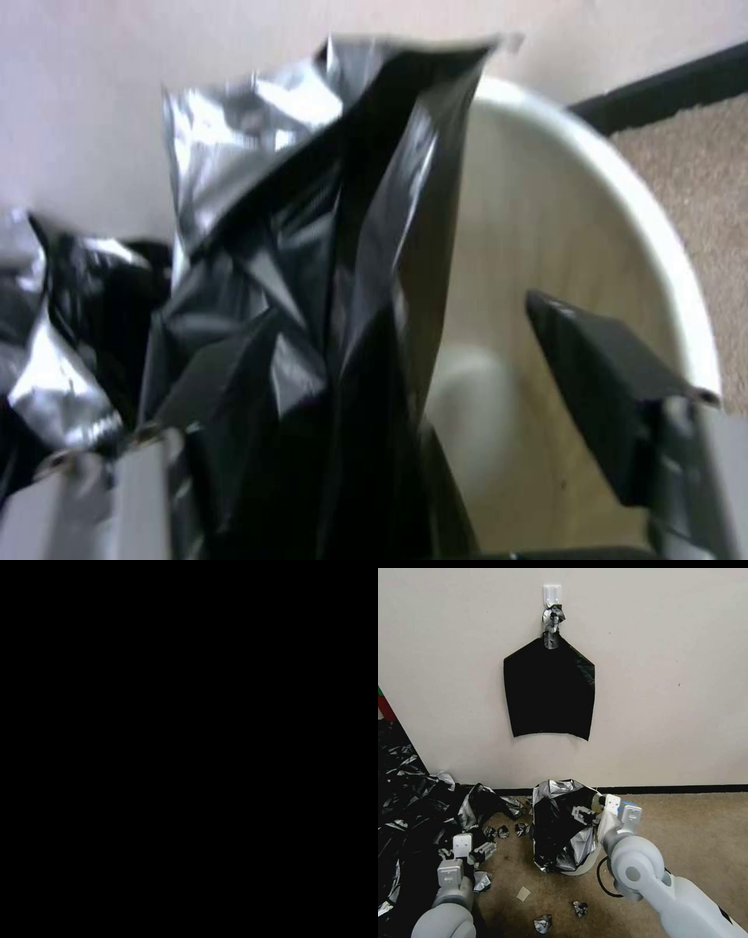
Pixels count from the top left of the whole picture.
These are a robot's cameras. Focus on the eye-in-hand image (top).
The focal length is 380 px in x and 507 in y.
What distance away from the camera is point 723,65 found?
42.6 centimetres

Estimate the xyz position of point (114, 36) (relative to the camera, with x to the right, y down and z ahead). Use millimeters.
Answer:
(-260, -186, 377)

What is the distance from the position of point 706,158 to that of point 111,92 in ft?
2.170

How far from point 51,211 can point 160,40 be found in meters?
0.304

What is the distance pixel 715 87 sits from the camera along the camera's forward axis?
0.430m

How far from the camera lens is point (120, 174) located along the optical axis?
1.640 feet

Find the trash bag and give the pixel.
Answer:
(313,311)

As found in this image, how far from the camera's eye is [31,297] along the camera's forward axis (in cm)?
43.0

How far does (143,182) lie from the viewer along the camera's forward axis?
511mm

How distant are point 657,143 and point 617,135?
41 mm

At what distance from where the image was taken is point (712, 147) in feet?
1.362

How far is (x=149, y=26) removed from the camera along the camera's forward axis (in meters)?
0.374

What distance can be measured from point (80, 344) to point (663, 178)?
27.20 inches

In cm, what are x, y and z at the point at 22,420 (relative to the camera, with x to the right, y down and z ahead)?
(-37.8, 11.1, 40.8)

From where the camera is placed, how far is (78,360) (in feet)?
1.443
